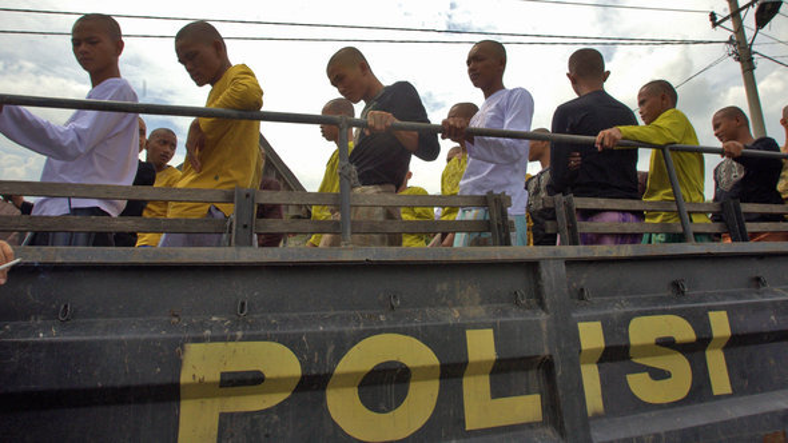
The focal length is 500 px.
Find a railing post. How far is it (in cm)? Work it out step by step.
Position in the image: (345, 182)
Edge pixels: (343, 116), (346, 244)
Size in the image = sqrt((346 - 343)^2 + (244 - 116)^2) = 128 px
True size: about 50.4 cm
Depth = focal length * true size / size in the image = 500 * 50.4 / 128 = 196.9 cm
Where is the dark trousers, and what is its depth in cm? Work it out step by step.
Position in the image: (74, 235)
Edge pixels: (24, 242), (111, 232)
Size in the image = sqrt((111 - 24)^2 + (242 - 232)^2) = 88 px
True size: about 36.2 cm
Depth = focal length * true size / size in the image = 500 * 36.2 / 88 = 205.7 cm
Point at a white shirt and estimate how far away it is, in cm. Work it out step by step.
Position in the image: (500, 151)
Edge pixels: (508, 90), (509, 214)
Size in the image = sqrt((509 - 508)^2 + (214 - 90)^2) = 124 px
True size: about 69.1 cm
Depth = focal length * true size / size in the image = 500 * 69.1 / 124 = 278.6 cm
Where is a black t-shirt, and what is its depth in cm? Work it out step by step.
Position in the image: (593, 162)
Edge pixels: (586, 94), (599, 196)
Size in the image = sqrt((599 - 586)^2 + (196 - 94)^2) = 103 px
True size: about 55.1 cm
Depth = focal length * true size / size in the image = 500 * 55.1 / 103 = 267.5 cm
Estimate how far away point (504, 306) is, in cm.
192.6
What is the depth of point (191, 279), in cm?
167.8
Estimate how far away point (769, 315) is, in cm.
220.3
